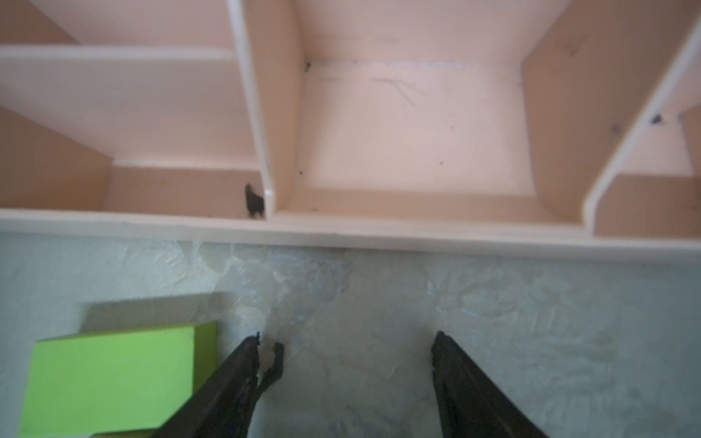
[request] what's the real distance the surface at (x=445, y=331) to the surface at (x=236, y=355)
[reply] 79 mm
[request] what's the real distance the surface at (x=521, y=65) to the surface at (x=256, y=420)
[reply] 155 mm
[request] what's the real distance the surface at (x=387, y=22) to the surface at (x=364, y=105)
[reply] 22 mm
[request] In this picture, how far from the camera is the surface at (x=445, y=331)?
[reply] 100 mm
